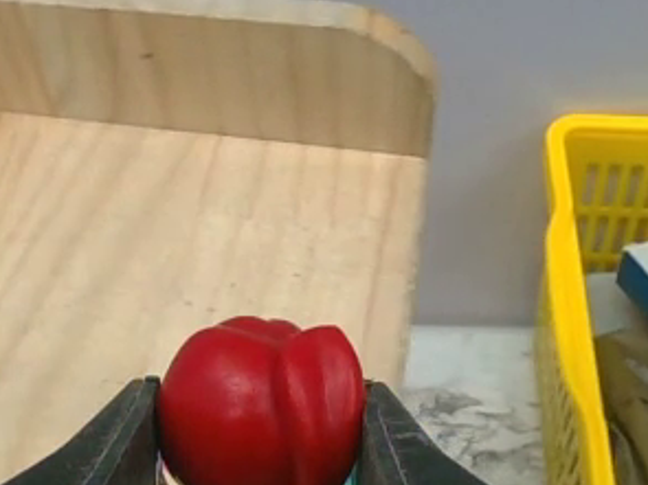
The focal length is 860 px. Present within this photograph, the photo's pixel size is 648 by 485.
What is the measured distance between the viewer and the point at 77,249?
0.286m

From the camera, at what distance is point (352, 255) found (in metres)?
0.283

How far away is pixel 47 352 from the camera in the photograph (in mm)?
261

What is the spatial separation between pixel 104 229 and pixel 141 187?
21 mm

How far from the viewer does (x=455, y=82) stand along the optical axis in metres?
0.579

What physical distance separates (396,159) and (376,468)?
21.5cm

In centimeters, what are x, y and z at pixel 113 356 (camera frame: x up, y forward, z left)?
(-3.5, 26.0, 6.5)

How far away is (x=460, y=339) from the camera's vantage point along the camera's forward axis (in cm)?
77.0

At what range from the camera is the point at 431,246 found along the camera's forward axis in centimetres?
70.5

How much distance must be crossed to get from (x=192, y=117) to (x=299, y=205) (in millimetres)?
53

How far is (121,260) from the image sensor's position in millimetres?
283

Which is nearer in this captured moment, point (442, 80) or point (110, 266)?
point (110, 266)

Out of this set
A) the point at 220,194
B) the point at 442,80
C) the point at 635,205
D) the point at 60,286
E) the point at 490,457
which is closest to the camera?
the point at 60,286

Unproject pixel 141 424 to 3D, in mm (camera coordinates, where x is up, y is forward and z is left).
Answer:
(-26, 119, 26)

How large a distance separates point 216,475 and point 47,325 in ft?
0.514

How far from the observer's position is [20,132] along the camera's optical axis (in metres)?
0.319

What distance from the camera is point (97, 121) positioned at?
322mm

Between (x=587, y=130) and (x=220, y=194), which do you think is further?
(x=587, y=130)

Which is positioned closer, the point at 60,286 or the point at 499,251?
the point at 60,286

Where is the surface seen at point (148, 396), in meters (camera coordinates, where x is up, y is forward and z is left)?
(-0.024, 0.134, 0.028)

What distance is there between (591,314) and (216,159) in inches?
15.52

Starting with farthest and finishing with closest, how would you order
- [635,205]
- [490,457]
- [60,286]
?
[490,457] → [635,205] → [60,286]

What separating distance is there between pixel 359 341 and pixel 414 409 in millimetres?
480
